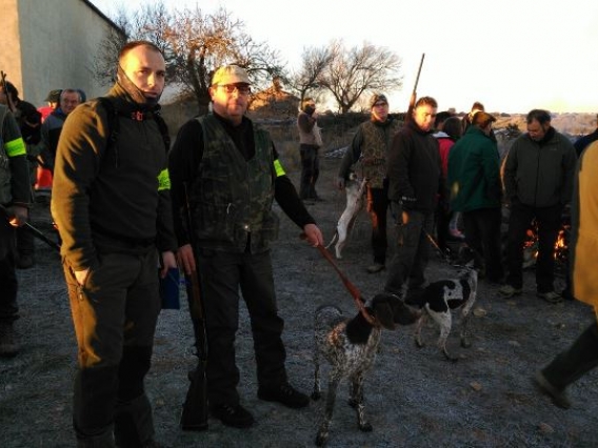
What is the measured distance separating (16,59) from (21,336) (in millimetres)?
9663

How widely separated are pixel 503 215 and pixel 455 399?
555cm

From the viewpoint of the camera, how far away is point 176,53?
83.5ft

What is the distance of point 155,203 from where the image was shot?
8.79ft

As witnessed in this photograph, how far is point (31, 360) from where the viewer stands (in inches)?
163

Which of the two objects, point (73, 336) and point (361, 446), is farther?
point (73, 336)

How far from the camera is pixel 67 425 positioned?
326cm

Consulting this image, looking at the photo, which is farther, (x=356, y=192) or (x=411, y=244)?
(x=356, y=192)

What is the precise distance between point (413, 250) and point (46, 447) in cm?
364

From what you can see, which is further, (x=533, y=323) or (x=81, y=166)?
(x=533, y=323)

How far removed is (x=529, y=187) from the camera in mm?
5630

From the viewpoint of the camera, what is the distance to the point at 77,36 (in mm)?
18122

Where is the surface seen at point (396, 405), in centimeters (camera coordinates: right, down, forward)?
(71, 132, 360)

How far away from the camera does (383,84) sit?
2007 inches

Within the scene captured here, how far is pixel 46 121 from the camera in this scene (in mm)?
6930

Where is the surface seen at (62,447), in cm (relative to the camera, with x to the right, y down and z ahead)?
(-141, 134, 303)

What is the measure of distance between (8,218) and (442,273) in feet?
17.0

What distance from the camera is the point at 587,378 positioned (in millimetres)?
4047

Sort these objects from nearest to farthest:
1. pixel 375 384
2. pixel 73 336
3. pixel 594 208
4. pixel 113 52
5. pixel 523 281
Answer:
pixel 594 208, pixel 375 384, pixel 73 336, pixel 523 281, pixel 113 52

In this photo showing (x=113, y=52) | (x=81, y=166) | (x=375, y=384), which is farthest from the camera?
(x=113, y=52)

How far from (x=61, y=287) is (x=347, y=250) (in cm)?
416

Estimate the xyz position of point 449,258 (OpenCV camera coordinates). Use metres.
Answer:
(1.98, 0.45, 6.51)

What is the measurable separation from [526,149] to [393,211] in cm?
171
